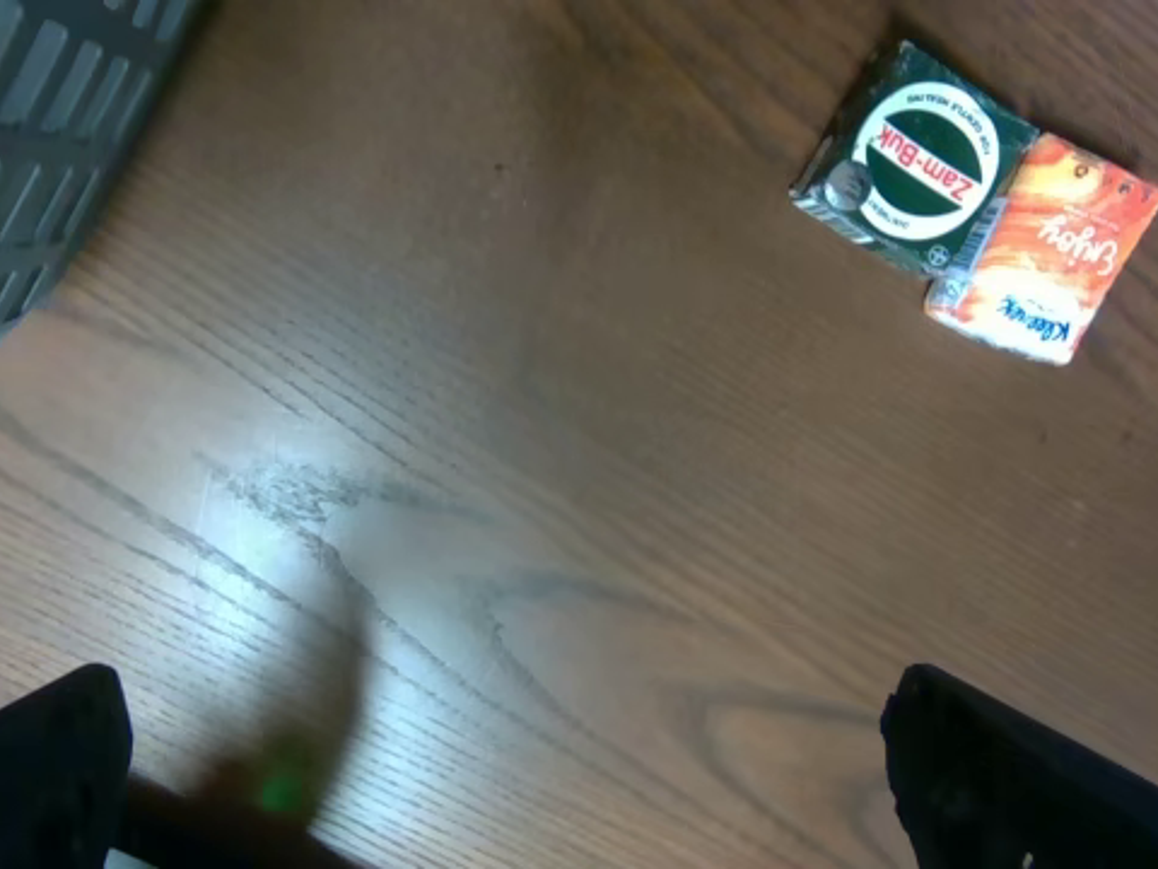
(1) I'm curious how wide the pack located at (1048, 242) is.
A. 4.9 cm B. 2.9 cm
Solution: A
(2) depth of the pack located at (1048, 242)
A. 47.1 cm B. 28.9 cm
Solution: B
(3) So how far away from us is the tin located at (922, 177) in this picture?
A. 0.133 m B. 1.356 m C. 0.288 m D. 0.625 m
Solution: C
